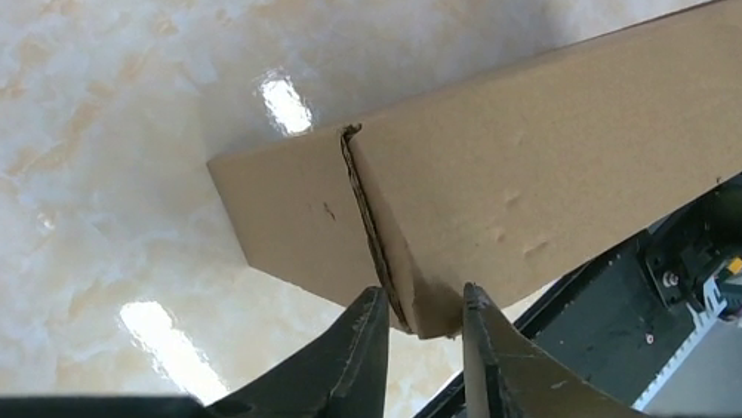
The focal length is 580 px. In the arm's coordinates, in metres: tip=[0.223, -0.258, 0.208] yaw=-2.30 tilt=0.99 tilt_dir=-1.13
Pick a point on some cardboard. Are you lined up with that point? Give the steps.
Cardboard: pixel (502, 177)
Going straight down, the gripper lands at: (422, 300)
Offset right in the image ≈ 0.026 m
Offset up in the image ≈ 0.033 m
Image right, in the arm's axes = (cos(yaw), sin(yaw)) = (cos(-2.30), sin(-2.30)) = (-0.666, -0.746)
Image up, in the arm's axes = (-sin(yaw), cos(yaw)) = (0.746, -0.666)
Move = offset right × image right + offset up × image up = 0.026 × (-0.666, -0.746) + 0.033 × (0.746, -0.666) = (0.007, -0.041) m
New position = tip + move = (0.223, -0.258) + (0.007, -0.041) = (0.230, -0.299) m
Length of the move = √(0.007² + (-0.041)²) = 0.042 m
Lined up (within 0.02 m)? 0.042 ≥ 0.02, so no
